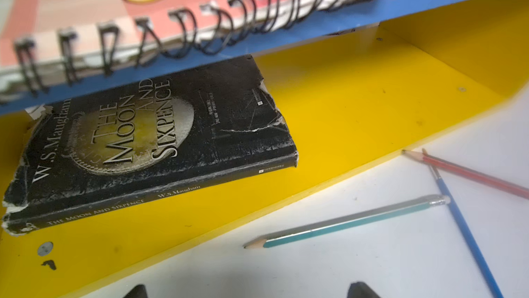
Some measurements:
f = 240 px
**Which should be considered closer to the gripper's fingertips, the pink notebook @ (29, 21) or the thin blue stick @ (455, 212)?**
The pink notebook.

**Does moving the pink notebook @ (29, 21) to where the red pencil @ (474, 175) is mean moving it farther from the camera or closer to the camera?**
Farther.

**Horizontal direction for moving the red pencil @ (474, 175) to the pink notebook @ (29, 21)? (left/right)**
Left.

